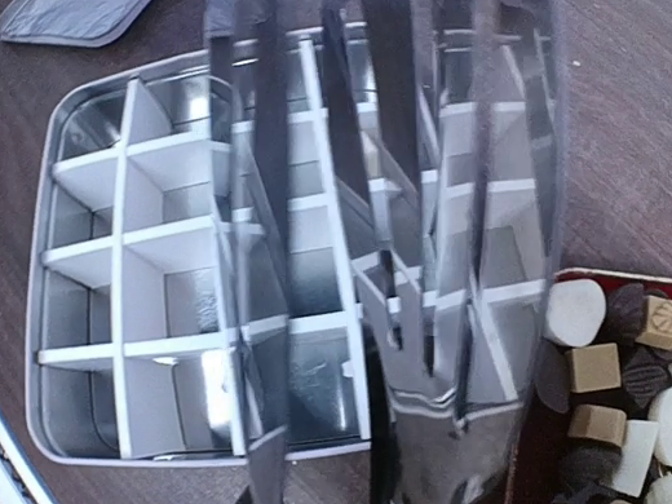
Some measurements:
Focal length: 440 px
1. Please report the distance between the lens and the spot at [508, 491]. Report lengths in millimeters.
155 mm
2. What's the z-distance of the spot at [144, 284] from the camera in millimeters?
183 mm
3. Which is the closer of the two, the spot at [102, 379] or the spot at [570, 495]?
The spot at [570, 495]
